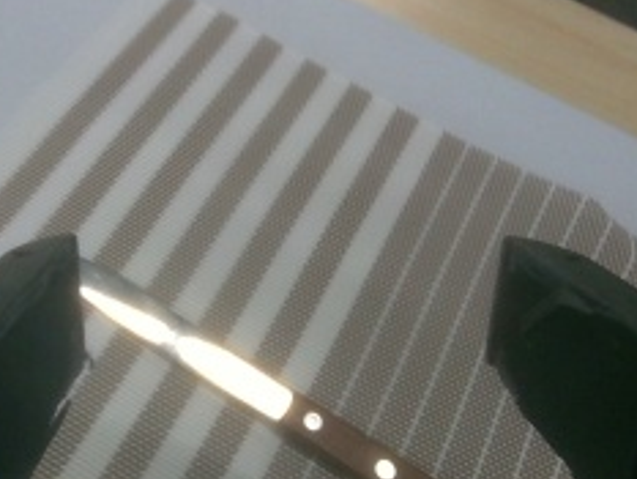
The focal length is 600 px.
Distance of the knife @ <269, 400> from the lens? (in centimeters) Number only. 20.7
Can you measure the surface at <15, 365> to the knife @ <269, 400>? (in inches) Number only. 5.8
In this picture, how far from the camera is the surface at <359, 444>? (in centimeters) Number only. 21.0
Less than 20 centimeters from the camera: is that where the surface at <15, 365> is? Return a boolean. True
